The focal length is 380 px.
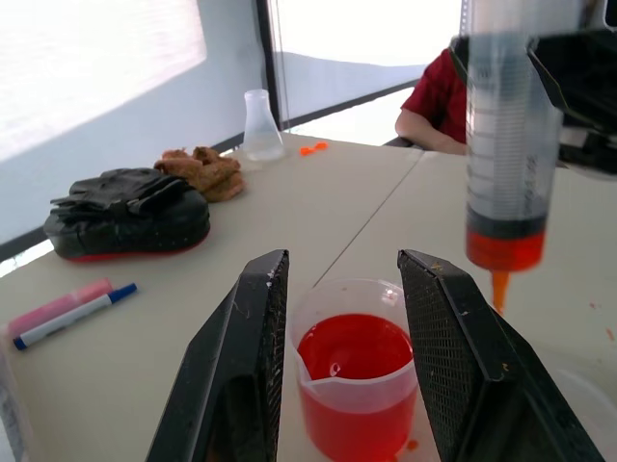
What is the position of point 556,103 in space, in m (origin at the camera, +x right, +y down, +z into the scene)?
(0.101, -0.052, 0.153)

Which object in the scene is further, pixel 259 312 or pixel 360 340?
pixel 360 340

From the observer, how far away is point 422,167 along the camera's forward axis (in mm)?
711

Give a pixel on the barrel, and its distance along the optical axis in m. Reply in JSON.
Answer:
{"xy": [507, 144], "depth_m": 0.166}

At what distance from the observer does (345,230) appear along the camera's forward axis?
0.540 meters

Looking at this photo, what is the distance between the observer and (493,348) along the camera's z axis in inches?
2.43

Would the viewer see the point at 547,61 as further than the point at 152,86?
No

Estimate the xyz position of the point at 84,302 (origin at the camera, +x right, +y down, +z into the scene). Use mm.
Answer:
(-259, 83, 435)

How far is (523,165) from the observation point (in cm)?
16.8

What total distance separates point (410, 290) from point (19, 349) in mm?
456

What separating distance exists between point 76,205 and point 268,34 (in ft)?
2.744

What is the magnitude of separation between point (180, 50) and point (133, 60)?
0.431 ft

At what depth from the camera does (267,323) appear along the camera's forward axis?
0.068 m

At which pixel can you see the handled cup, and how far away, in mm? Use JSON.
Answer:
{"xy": [356, 371], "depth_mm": 279}

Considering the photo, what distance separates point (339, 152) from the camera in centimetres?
80.5

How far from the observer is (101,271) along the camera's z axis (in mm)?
507

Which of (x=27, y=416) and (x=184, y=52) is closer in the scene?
(x=27, y=416)

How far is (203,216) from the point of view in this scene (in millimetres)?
551

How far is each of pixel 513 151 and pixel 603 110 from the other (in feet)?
0.122
